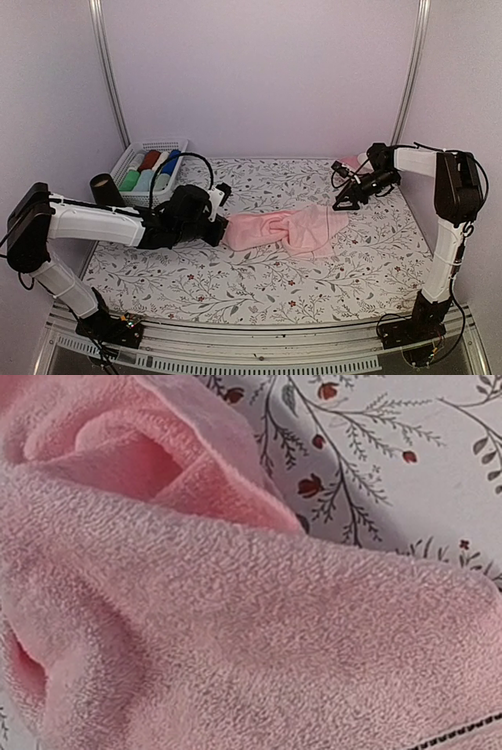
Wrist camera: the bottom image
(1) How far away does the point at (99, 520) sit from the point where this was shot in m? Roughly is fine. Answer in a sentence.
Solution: The depth is 0.16 metres.
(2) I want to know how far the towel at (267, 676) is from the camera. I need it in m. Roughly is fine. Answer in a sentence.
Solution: It's roughly 0.18 metres from the lens.
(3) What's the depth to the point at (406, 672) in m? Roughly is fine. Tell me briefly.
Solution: Close to 0.17 metres.
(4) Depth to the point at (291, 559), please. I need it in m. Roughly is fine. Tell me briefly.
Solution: 0.16 metres.
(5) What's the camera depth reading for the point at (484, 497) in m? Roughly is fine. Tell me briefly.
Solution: 0.19 metres or so.
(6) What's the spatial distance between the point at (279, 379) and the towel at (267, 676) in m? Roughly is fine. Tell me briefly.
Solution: Around 0.16 metres.
